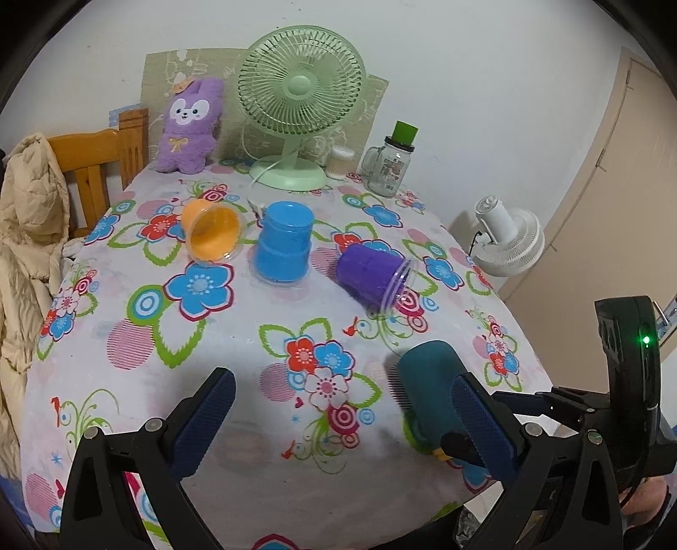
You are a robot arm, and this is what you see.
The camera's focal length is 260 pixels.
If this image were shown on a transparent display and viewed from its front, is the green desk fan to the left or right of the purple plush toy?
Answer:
right
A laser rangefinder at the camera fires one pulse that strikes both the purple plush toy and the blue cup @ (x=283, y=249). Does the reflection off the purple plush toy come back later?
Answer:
yes
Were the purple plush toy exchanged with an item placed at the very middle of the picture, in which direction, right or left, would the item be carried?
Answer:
left
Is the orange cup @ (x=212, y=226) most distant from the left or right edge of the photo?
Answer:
right
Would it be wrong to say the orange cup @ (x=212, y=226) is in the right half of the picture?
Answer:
yes
